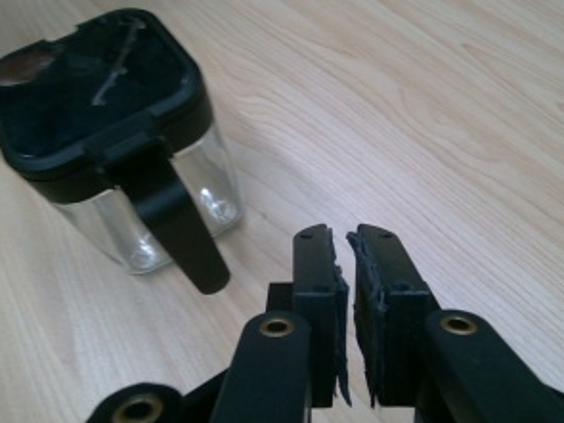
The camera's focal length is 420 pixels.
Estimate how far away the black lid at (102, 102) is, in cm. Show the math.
Real size ≈ 7.1 cm
Edge pixels: (0, 147), (195, 63)
Size in pixels = √((195 - 0)² + (147 - 63)²) = 212 px
Depth = focal length · real size / size in pixels = 420 · 7.1 / 212 = 14.1 cm
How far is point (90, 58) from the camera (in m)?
0.157
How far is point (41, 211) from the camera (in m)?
0.236
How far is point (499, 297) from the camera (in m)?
0.190
